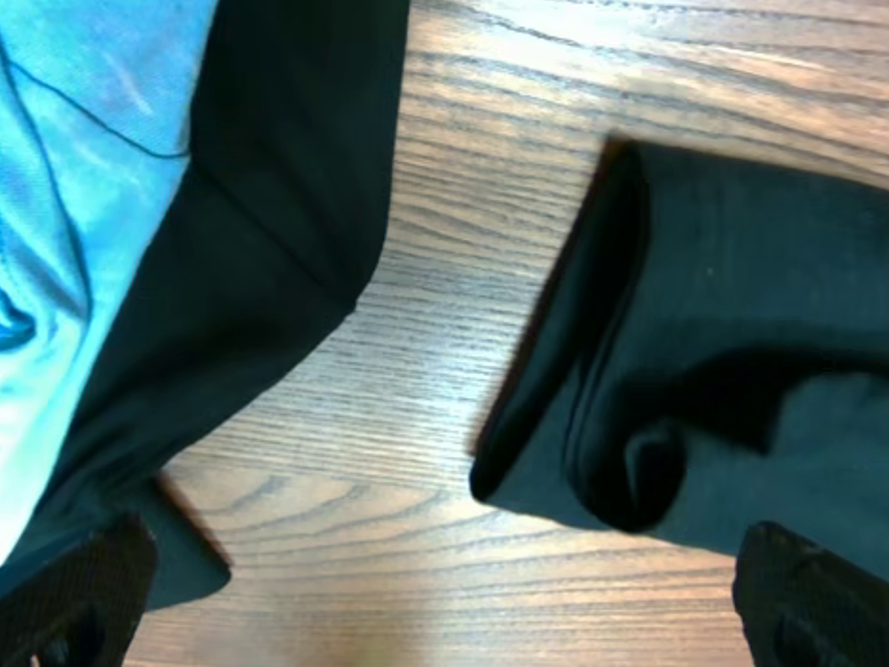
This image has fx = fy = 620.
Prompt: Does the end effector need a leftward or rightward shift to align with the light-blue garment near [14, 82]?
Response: Left

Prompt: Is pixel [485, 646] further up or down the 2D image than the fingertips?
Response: Down

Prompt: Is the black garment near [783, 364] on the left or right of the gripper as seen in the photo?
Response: Right

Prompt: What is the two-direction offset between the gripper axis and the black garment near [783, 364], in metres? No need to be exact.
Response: 0.10 metres to the right, 0.02 metres down

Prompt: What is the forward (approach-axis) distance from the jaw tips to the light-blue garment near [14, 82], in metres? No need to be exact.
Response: Approx. 0.08 metres

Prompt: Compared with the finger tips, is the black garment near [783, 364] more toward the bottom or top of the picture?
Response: Top

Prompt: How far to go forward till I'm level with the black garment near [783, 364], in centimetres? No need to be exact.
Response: Approx. 9 centimetres

